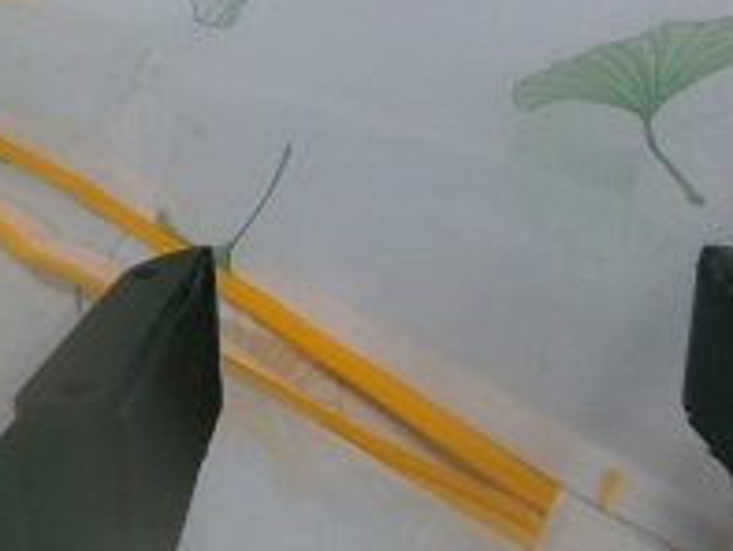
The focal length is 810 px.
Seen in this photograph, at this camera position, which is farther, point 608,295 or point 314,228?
point 314,228

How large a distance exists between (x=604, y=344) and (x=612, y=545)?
0.125 ft

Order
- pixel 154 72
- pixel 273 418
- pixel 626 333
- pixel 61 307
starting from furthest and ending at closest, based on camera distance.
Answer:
pixel 154 72 > pixel 61 307 > pixel 273 418 > pixel 626 333

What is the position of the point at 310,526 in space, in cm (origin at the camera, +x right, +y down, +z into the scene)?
(-1.1, 5.1, 16.6)

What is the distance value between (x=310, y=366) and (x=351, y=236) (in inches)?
1.34

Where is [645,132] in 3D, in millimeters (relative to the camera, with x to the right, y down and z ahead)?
(62, -32, 178)

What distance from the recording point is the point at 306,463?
173 mm

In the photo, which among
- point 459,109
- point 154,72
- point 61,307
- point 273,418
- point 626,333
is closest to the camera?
point 626,333

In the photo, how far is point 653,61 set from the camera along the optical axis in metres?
0.186

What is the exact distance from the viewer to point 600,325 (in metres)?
0.161

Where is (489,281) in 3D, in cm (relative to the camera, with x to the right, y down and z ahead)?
(2.7, 0.1, 17.6)

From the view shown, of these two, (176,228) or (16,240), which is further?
(16,240)

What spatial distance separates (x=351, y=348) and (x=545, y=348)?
0.043 metres

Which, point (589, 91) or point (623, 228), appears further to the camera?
point (589, 91)

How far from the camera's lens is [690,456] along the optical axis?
0.144 m

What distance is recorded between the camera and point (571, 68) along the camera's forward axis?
0.638ft

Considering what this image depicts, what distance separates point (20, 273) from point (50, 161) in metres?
0.040

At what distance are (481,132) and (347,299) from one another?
0.053 meters

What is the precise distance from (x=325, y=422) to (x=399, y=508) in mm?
26

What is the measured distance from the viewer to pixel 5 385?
220mm

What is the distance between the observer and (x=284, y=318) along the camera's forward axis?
0.630ft

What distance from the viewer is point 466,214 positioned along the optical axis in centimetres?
18.6

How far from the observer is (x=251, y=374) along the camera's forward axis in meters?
0.188
